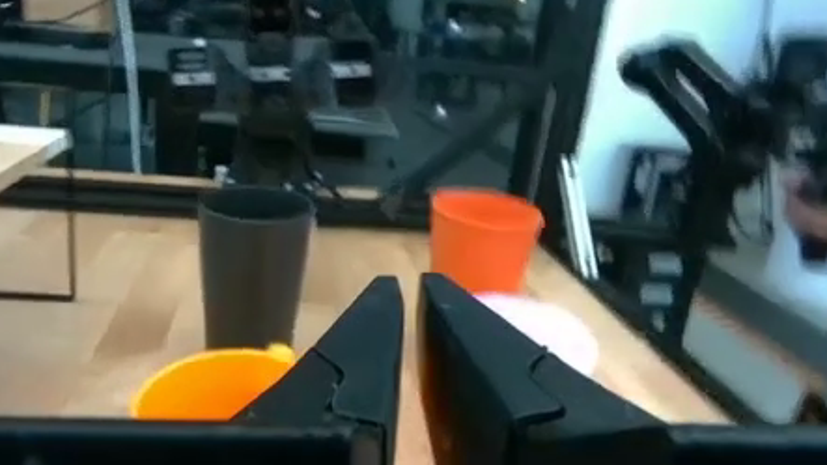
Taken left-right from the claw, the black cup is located 8.1 cm to the left.
